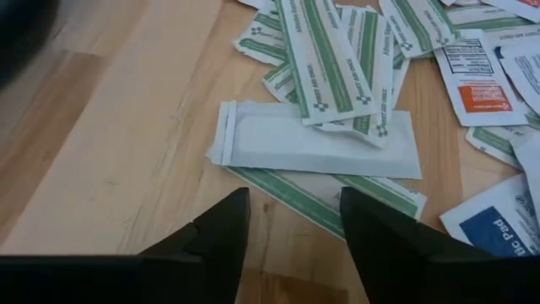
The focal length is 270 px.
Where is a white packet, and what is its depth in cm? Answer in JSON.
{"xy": [486, 105], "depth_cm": 11.4}
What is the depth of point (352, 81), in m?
0.12
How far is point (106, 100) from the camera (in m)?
0.12
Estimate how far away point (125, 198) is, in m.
0.10
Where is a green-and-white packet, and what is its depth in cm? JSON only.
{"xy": [308, 191], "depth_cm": 10.2}
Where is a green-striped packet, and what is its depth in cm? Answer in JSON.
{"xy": [332, 88], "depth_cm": 11.4}
